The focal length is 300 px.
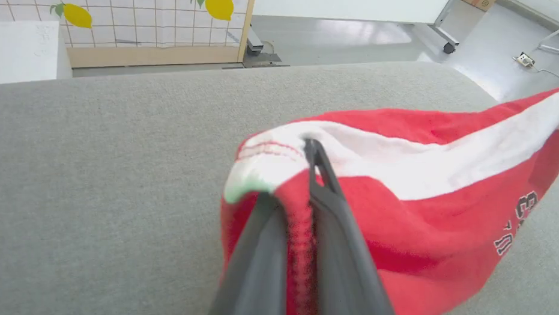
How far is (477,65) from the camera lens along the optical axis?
1.530 m

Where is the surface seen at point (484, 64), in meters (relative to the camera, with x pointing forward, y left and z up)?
(1.556, -1.139, 0.515)

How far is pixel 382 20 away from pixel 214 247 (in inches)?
55.21

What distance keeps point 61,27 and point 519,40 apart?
104.85 inches

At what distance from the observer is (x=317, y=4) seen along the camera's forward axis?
1105 millimetres

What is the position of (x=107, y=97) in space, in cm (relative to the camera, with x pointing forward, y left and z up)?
(29.7, 17.5, 6.1)

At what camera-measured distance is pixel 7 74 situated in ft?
1.757

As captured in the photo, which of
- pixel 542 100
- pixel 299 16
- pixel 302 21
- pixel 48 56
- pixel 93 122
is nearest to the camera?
pixel 542 100

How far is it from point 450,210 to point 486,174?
4.4 cm

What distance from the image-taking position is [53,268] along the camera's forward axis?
199mm

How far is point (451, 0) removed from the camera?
1.380 metres

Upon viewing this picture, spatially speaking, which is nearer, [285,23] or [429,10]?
[285,23]

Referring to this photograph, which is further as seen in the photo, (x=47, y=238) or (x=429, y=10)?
(x=429, y=10)

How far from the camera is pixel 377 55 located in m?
1.277

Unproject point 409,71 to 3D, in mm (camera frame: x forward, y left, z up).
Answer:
(514, -234, 154)

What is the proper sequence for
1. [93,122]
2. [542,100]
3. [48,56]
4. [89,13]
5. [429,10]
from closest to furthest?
[542,100] < [93,122] < [48,56] < [89,13] < [429,10]

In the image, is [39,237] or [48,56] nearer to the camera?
[39,237]

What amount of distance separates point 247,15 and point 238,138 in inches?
25.96

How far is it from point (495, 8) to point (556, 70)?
0.852 meters

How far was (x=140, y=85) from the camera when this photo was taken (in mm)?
320

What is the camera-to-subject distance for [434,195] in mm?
165

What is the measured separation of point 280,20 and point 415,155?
3.571ft

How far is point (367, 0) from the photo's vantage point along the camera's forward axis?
118.4cm
